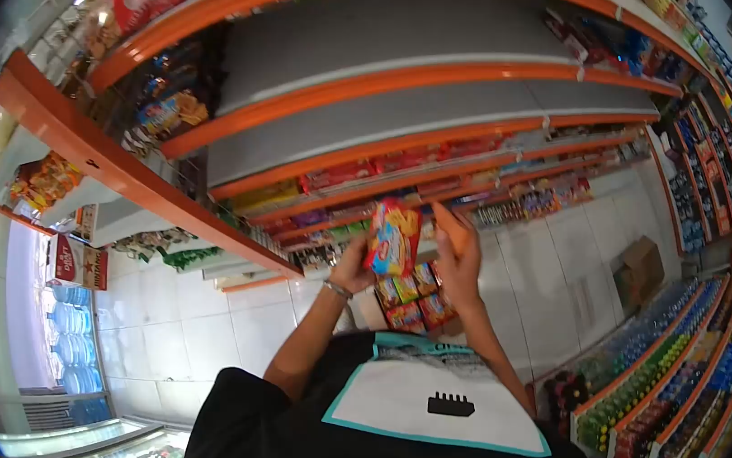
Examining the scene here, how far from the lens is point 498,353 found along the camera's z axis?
390 mm

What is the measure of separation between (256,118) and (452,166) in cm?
57.5

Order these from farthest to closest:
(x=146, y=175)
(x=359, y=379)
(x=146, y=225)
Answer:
1. (x=146, y=225)
2. (x=146, y=175)
3. (x=359, y=379)

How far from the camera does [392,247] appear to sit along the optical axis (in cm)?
47.0

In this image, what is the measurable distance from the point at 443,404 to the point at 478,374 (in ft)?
0.372

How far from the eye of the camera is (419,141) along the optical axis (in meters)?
0.629

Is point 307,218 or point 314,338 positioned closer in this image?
point 314,338

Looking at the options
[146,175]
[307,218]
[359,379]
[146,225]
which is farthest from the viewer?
[307,218]

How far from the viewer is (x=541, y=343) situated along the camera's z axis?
4.245 feet

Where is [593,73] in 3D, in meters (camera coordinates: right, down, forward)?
(0.522, -0.354, 0.395)

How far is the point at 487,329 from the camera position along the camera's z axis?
15.91 inches

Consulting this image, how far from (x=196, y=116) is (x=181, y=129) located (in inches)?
1.76

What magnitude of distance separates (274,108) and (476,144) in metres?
0.541

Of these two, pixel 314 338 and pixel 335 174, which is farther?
pixel 335 174

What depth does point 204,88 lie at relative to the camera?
1.102ft

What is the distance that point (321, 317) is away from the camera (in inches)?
18.73

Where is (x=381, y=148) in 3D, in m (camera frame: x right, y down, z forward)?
(0.037, -0.185, 0.622)

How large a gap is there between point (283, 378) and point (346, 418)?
0.223 m

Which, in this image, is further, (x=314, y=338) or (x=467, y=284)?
(x=314, y=338)

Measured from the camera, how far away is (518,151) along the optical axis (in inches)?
30.38

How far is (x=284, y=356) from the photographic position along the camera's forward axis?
1.429 ft

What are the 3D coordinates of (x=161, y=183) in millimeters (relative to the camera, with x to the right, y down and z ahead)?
(-401, -88, 430)

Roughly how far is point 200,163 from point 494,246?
1.430m
